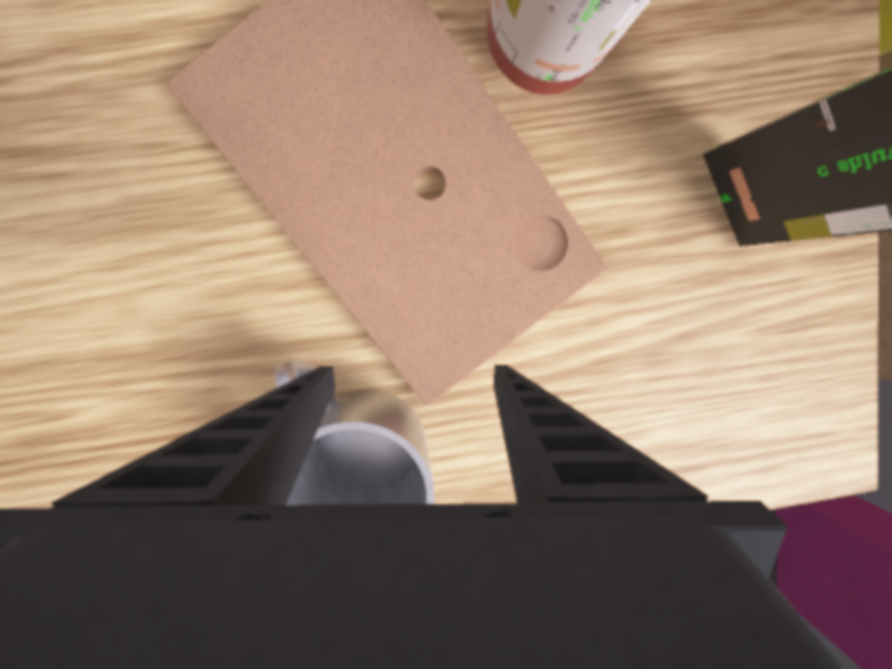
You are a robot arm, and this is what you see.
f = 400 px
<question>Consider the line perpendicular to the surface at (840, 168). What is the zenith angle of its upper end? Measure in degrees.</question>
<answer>90</answer>
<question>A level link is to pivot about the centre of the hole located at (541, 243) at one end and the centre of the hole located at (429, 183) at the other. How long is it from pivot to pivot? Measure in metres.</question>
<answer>0.07</answer>
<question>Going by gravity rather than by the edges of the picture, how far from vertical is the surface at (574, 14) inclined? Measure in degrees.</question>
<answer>0</answer>
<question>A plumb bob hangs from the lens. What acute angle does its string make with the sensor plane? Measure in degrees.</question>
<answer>82</answer>
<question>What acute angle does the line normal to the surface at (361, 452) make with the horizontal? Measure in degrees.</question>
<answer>90</answer>
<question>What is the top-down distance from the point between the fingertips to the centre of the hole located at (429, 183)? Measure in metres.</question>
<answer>0.08</answer>
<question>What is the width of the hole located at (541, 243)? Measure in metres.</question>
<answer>0.03</answer>
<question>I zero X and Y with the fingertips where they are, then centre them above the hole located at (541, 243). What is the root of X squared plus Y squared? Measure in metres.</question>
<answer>0.08</answer>
